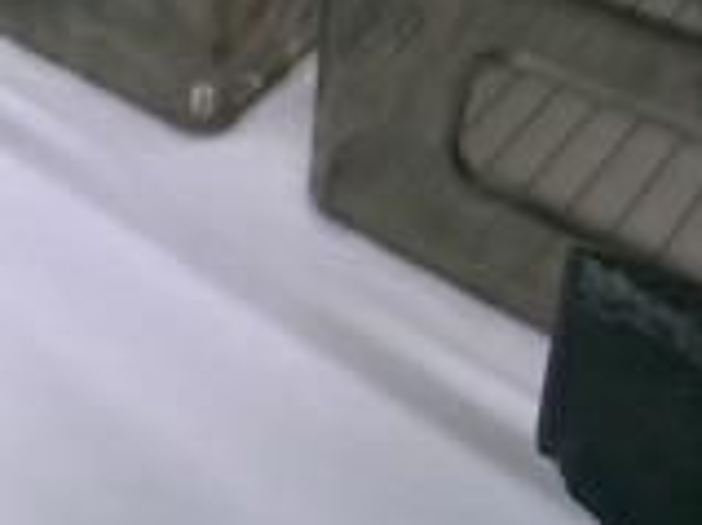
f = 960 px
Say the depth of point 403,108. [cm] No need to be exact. 19
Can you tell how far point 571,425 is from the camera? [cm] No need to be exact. 10
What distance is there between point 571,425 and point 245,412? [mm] 97
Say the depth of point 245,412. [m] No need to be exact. 0.19
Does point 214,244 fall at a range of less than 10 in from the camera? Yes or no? yes
